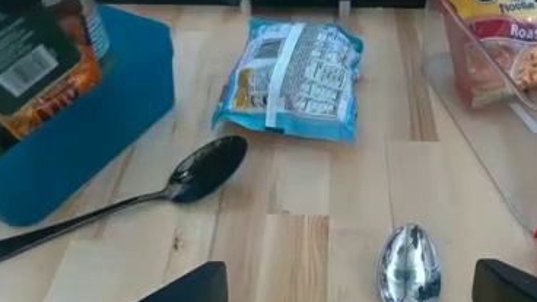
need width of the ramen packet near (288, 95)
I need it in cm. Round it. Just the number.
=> 10
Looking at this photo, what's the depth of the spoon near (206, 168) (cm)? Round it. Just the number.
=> 33
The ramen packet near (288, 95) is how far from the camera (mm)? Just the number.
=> 367
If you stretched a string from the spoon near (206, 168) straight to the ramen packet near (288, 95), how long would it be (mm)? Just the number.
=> 88
